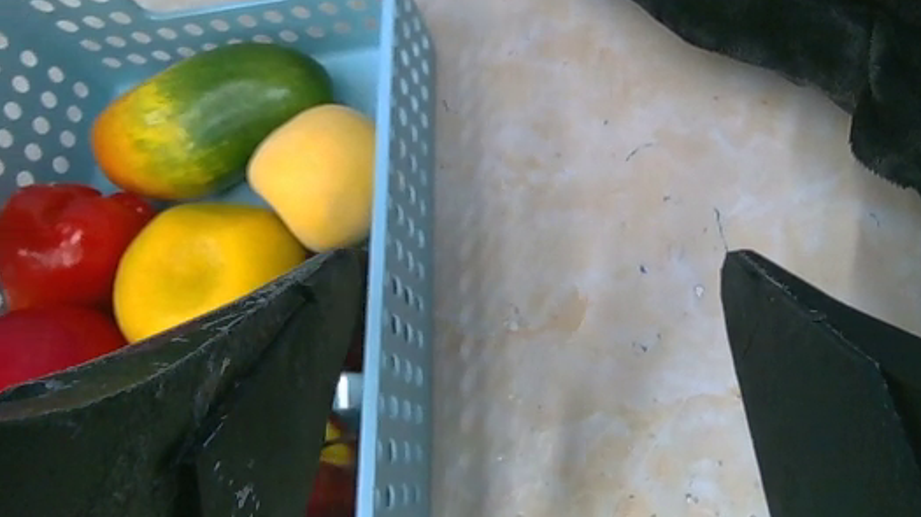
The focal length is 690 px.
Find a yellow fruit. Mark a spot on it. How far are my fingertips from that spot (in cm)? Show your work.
Where the fingertips would meet: pixel (540, 269), depth: about 14.9 cm
Yellow fruit: pixel (200, 256), depth: about 27.2 cm
Ahead = object depth - fingertip depth = 27.2 - 14.9 = 12.3 cm
Right of the fingertips: about -13.8 cm
Down from the fingertips: about 1.2 cm
Total distance = sqrt(ahead^2 + right^2 + down^2) = sqrt(12.3^2 + (-13.8)^2 + 1.2^2) = 18.5 cm
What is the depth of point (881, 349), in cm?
9.2
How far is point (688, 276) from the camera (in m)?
0.301
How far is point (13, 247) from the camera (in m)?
0.293
